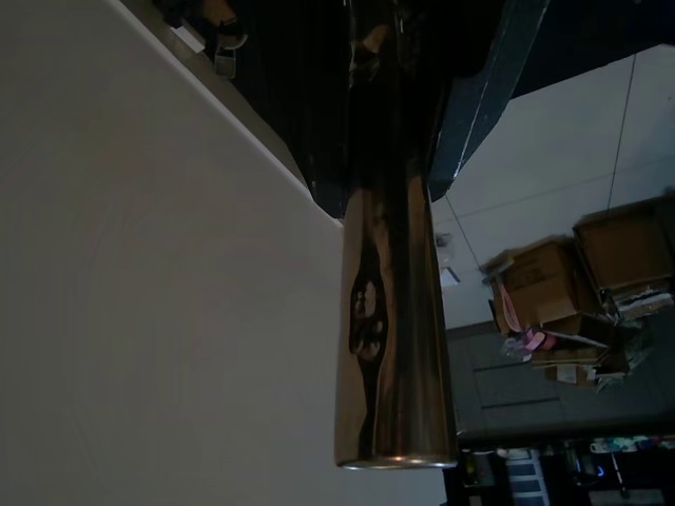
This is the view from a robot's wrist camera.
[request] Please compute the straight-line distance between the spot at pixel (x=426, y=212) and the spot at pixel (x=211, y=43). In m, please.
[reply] It comes to 0.864m.
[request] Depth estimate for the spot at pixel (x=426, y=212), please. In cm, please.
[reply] Close to 7.0cm.
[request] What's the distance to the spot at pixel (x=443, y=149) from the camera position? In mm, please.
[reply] The spot at pixel (x=443, y=149) sits about 76mm away.
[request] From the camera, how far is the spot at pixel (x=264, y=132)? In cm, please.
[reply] The spot at pixel (x=264, y=132) sits about 94.9cm away.
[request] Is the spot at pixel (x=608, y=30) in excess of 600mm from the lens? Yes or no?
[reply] Yes
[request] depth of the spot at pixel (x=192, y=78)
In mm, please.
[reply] It's 777mm away.
